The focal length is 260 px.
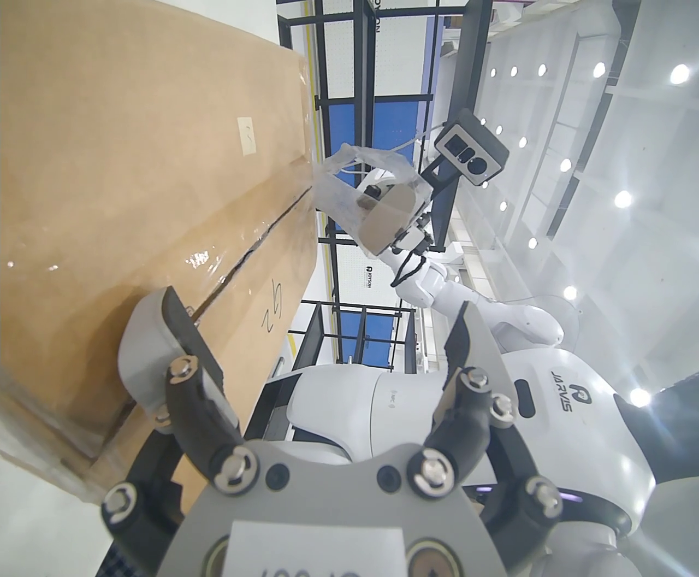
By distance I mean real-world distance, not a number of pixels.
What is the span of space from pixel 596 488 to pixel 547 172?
608.5cm

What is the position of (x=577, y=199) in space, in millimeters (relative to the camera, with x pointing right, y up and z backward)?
(4279, 1650, -4340)

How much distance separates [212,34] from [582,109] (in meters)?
6.244

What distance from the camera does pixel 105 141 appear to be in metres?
0.076

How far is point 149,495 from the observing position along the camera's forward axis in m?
0.063

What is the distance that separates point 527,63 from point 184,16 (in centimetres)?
721.5

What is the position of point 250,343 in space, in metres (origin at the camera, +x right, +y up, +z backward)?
(-0.062, -0.038, -0.194)

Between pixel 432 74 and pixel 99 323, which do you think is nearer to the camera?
pixel 99 323

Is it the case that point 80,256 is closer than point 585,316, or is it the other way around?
point 80,256

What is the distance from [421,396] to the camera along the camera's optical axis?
1.679 feet

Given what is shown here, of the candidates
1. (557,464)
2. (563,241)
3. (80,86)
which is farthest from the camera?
(563,241)

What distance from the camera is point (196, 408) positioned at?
6.8cm

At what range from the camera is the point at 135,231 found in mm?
90

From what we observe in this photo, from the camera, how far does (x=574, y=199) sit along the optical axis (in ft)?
14.391

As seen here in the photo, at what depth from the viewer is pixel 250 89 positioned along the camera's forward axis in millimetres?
162

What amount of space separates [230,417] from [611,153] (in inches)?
243.03

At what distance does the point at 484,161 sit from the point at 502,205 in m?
6.437

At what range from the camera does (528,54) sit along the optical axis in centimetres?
449.6

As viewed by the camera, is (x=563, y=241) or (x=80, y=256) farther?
(x=563, y=241)

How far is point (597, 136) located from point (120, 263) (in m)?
6.302

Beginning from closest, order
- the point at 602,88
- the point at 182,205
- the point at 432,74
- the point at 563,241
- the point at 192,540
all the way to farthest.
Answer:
the point at 192,540 < the point at 182,205 < the point at 432,74 < the point at 602,88 < the point at 563,241

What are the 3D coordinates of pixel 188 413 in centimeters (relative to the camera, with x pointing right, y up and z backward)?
(-3.8, -3.2, -6.7)

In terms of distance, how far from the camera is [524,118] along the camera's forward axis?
479.0 cm
